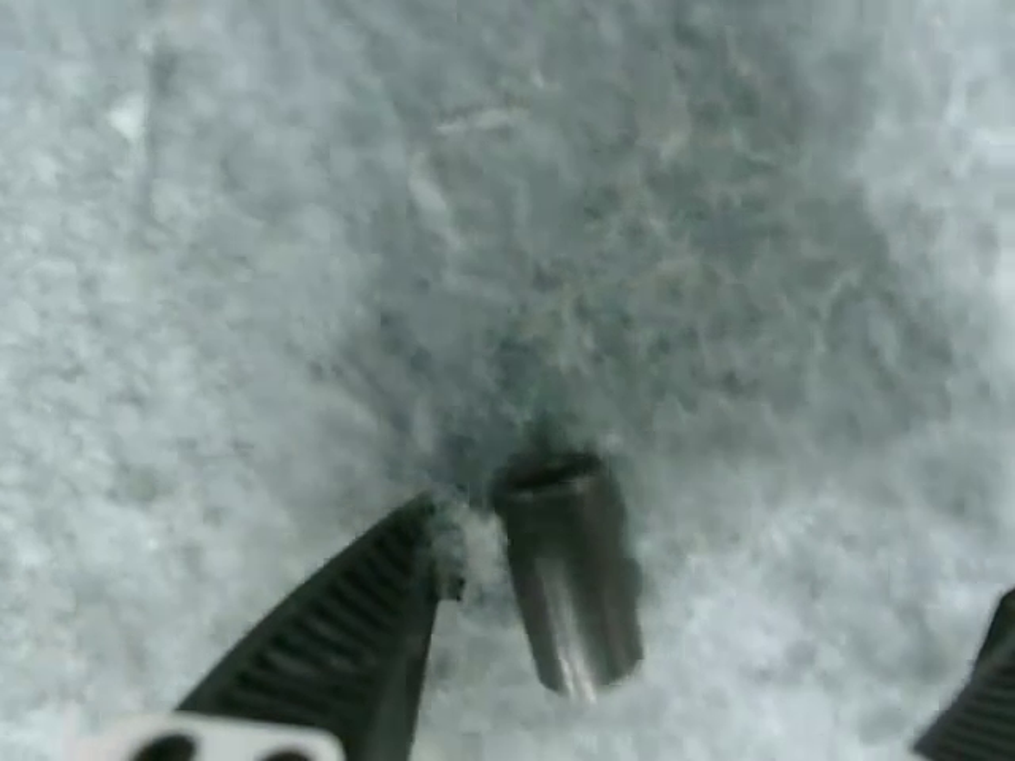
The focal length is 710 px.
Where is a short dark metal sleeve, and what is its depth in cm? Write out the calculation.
Location: (570, 573)
Endpoints: (546, 457), (602, 686)
Size in pixels = sqrt((602 - 546)^2 + (686 - 457)^2) = 236 px
True size ≈ 4.1 cm
Distance from the camera = focal length * true size / size in pixels = 710 * 4.1 / 236 = 12.3 cm
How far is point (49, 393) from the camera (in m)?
0.118
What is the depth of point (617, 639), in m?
0.124
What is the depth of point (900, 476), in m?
0.129
